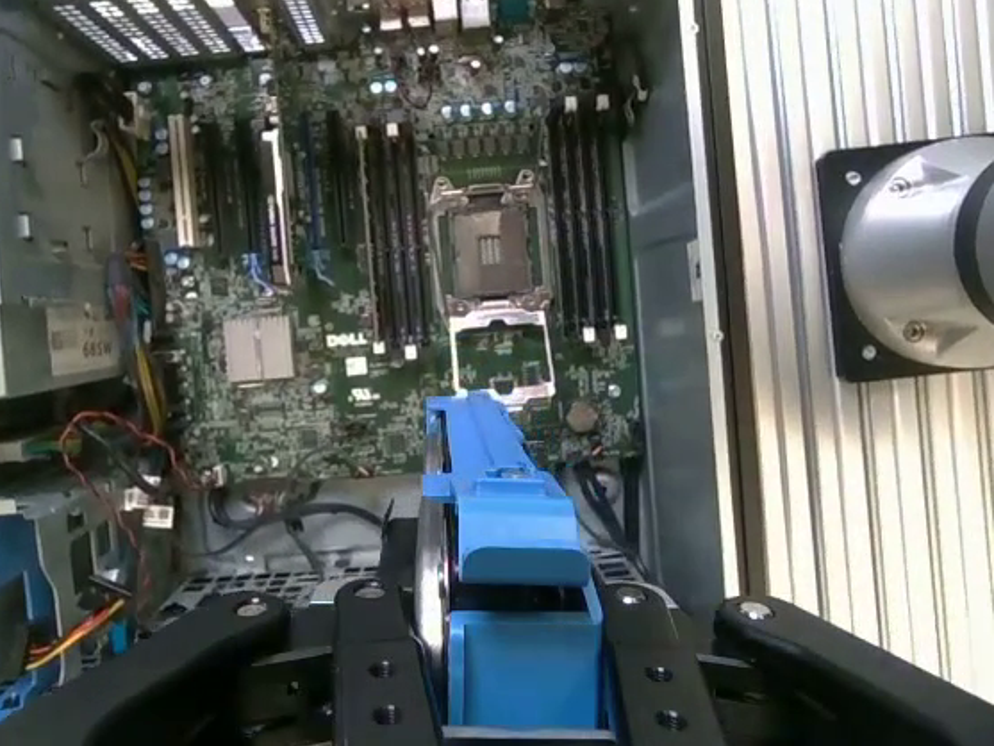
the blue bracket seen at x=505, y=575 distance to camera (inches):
4.1
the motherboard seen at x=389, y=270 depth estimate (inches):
18.5
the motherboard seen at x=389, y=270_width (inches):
12.2
